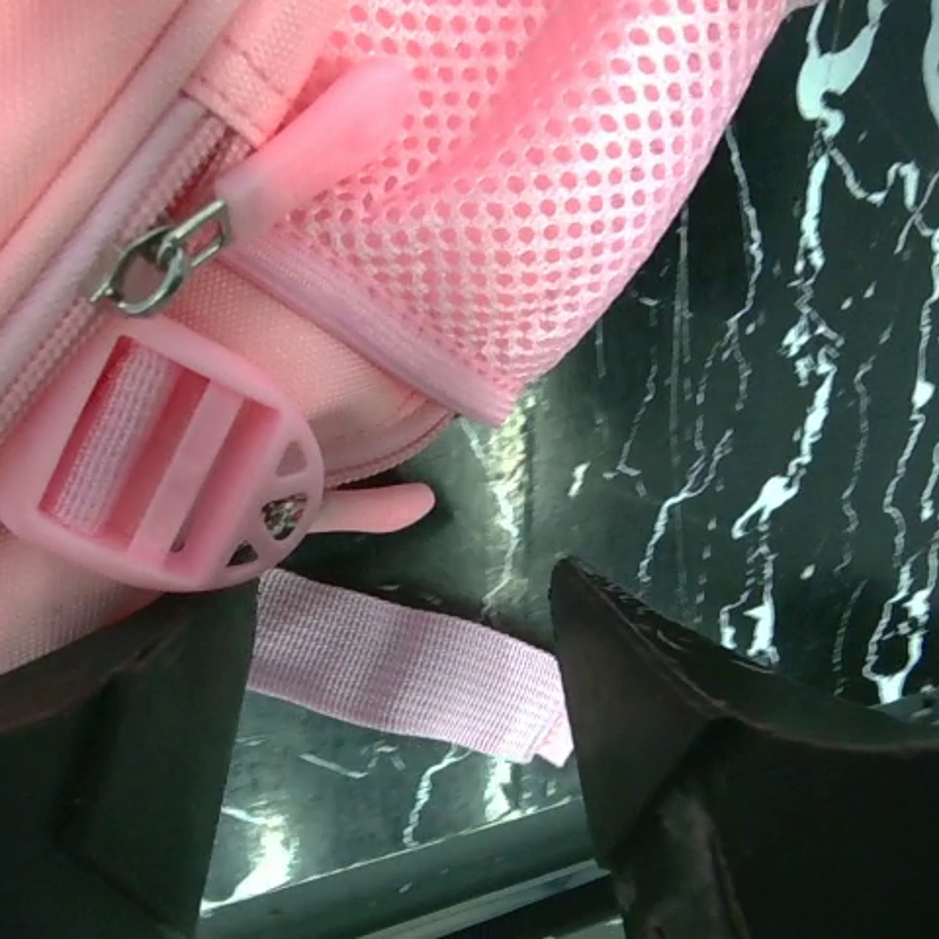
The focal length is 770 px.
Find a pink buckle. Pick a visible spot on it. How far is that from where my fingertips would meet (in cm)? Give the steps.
Where the fingertips would meet: at (400, 575), depth ~ 14.9 cm
Pink buckle: at (218, 490), depth ~ 10.9 cm
Forward = object depth - fingertip depth = 10.9 - 14.9 = -4.0 cm
Right of the fingertips ~ -2.5 cm
Down from the fingertips ~ -1.7 cm
Distance = sqrt(forward**2 + right**2 + down**2) = sqrt((-4.0)**2 + (-2.5)**2 + (-1.7)**2) = 5.0 cm
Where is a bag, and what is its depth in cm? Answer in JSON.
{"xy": [147, 272], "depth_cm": 9.9}
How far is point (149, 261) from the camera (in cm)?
9.8
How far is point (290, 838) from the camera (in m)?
0.173
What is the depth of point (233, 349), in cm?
11.0
